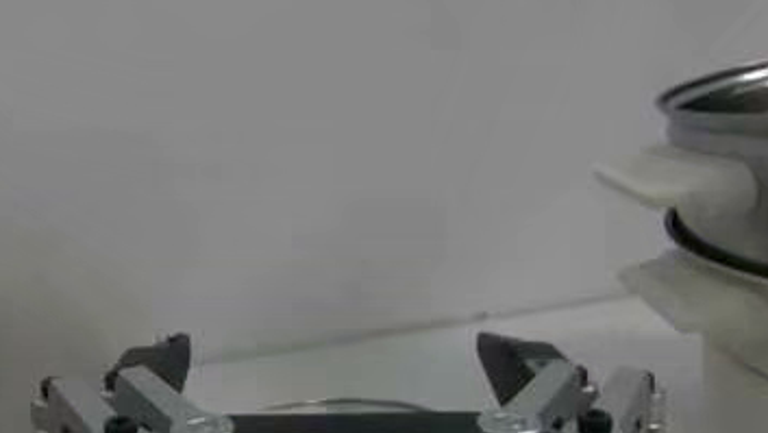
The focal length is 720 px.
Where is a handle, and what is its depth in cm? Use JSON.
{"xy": [699, 183], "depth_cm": 32.0}
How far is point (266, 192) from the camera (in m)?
0.712
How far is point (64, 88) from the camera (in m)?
0.714
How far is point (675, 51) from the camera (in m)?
0.649
